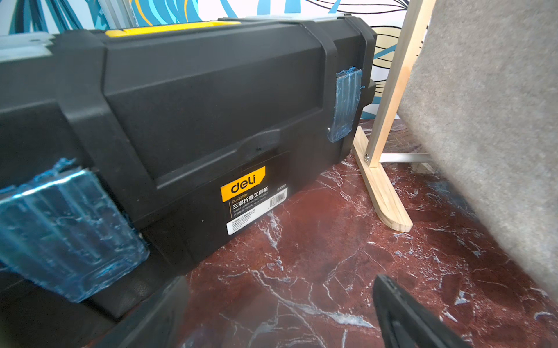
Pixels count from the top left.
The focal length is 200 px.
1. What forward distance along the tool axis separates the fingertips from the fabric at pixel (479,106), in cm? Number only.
13.1
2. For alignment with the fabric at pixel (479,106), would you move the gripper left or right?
right
